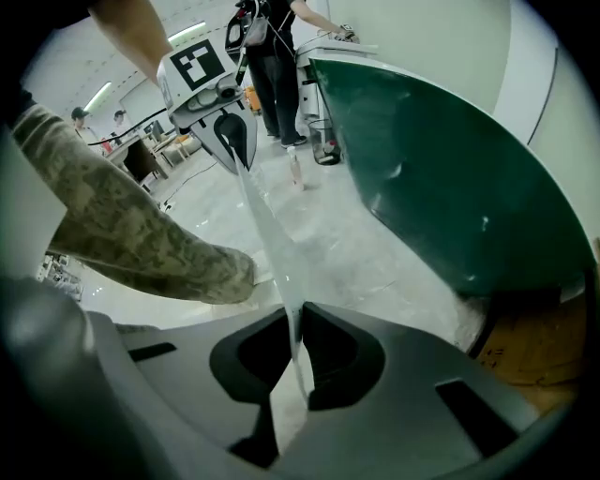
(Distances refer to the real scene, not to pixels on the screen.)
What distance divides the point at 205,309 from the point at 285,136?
138.1 cm

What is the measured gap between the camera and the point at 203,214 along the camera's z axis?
2.757ft

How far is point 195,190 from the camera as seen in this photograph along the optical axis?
1034 millimetres

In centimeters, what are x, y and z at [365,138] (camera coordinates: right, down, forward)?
(20.8, -31.3, 38.9)

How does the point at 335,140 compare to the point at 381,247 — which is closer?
the point at 381,247

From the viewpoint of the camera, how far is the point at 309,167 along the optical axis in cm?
93.5

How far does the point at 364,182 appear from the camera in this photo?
0.55m

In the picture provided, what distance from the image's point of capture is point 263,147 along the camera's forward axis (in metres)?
1.27

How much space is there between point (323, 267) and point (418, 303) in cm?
39.4

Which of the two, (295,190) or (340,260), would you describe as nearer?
(340,260)

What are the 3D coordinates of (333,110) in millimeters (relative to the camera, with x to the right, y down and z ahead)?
(117, -454, 415)

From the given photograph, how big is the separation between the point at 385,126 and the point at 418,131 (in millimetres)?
96

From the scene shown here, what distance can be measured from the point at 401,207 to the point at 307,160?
77.6 cm

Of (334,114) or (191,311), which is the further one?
(191,311)

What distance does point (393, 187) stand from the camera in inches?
16.64

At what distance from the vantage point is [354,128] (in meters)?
0.40

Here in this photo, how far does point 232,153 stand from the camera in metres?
0.18

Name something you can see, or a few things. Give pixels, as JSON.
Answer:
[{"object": "mat", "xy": [267, 233]}]
